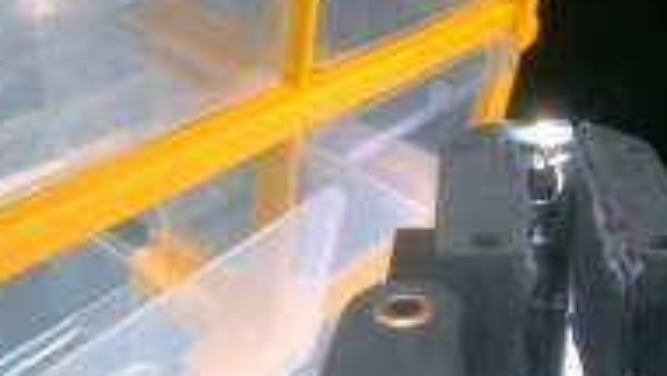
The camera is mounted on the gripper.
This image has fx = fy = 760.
(1) Give the depth of point (103, 177) relative to the camera. Don't use digits.
Solution: Eighteen centimetres
(2) Give the depth of point (373, 261) relative to the camera. Don't use digits.
Solution: Twenty-three centimetres
(3) Give the depth of point (201, 356) relative to the camera. Don't use digits.
Solution: Twenty-one centimetres
